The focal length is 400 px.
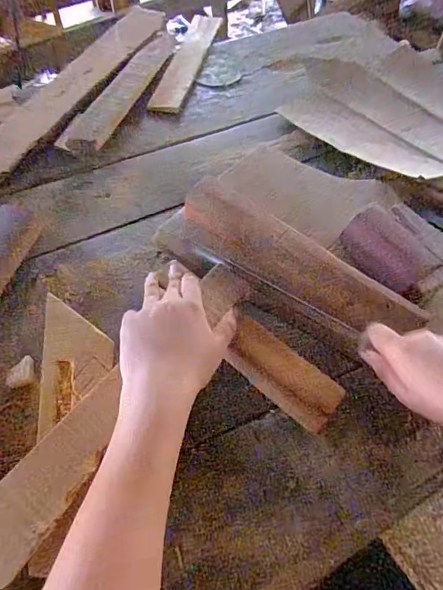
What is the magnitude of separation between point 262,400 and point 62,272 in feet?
0.90

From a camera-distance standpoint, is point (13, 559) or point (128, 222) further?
point (128, 222)

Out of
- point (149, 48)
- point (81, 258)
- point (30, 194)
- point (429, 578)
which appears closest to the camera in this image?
point (81, 258)

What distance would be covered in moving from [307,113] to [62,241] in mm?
447

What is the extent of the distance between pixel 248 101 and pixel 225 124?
0.08 meters

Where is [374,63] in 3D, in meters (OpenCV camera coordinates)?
(0.298, -0.451, 0.781)

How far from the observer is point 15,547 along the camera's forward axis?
258mm

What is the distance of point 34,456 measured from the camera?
0.930 feet

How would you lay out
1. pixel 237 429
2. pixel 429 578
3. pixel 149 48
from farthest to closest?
pixel 429 578
pixel 149 48
pixel 237 429

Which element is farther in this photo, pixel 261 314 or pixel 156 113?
pixel 156 113

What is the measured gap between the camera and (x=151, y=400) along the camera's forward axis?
0.952 feet

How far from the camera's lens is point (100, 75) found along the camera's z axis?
2.310ft

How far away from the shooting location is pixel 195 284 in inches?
15.02

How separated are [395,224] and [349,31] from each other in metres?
0.69

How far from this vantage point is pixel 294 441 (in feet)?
1.27

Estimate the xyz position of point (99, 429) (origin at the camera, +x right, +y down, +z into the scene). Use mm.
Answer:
(-91, 101, 300)

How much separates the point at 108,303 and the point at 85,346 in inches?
3.46

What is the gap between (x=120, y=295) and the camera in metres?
0.45

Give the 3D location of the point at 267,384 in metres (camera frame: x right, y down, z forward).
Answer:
(0.045, 0.089, 0.397)

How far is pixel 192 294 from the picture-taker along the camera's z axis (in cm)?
36.6

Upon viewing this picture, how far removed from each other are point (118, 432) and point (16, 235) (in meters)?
0.32

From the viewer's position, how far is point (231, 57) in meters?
0.80

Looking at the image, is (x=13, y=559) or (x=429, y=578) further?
(x=429, y=578)
